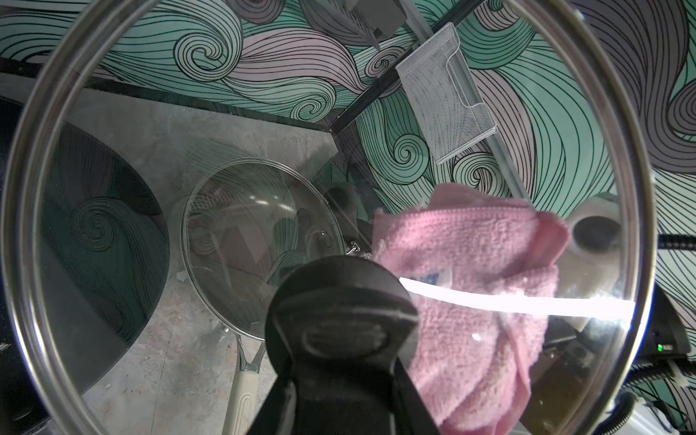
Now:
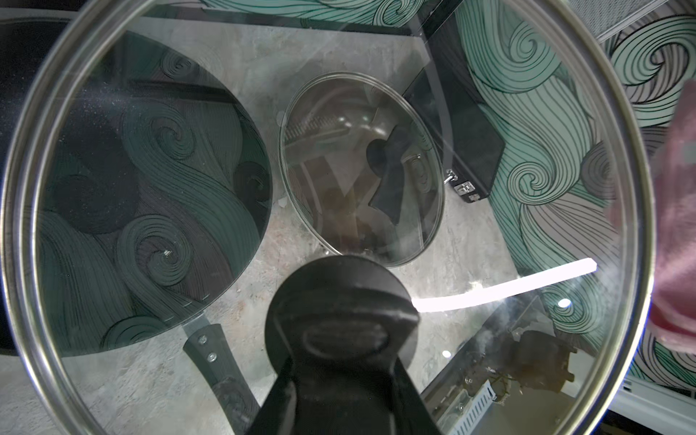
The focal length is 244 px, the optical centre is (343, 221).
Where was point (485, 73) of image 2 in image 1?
[379, 167]
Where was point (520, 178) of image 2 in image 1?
hidden
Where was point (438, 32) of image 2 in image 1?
[344, 131]
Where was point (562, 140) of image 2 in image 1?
hidden
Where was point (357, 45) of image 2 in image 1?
[275, 132]
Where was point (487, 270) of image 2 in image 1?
hidden
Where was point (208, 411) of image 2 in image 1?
out of view
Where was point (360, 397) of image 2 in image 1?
on the gripper
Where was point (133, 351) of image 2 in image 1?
out of view
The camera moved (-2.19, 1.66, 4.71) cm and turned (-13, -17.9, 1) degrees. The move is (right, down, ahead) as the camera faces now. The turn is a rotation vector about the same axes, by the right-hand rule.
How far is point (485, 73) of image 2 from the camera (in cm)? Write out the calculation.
Same point in image 1: (379, 167)
Lens distortion: small, but non-square pixels can throw off triangulation
Depth by eye ≈ 64.9 cm
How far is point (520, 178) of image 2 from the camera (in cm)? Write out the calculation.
Same point in image 1: hidden, so can't triangulate
Depth by eye ≈ 67.1 cm
